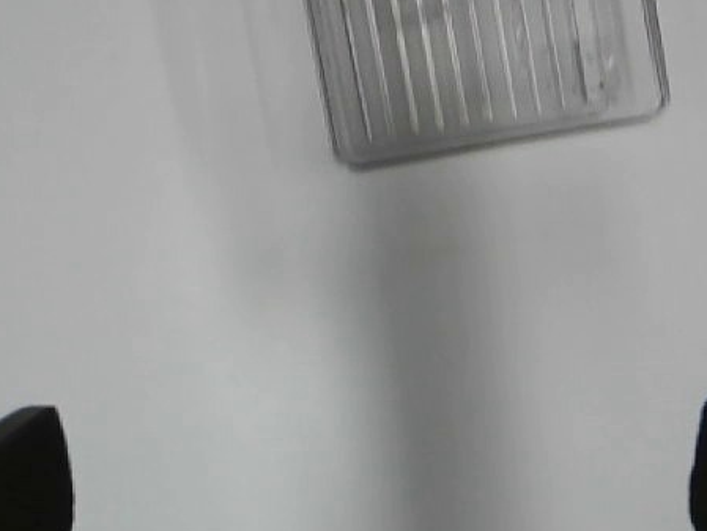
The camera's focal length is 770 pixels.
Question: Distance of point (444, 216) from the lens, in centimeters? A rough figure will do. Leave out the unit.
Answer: 35

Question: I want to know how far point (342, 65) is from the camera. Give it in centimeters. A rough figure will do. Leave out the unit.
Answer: 34

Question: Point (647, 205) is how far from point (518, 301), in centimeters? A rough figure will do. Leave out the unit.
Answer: 7

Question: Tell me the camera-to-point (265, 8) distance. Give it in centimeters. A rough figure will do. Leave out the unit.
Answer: 34

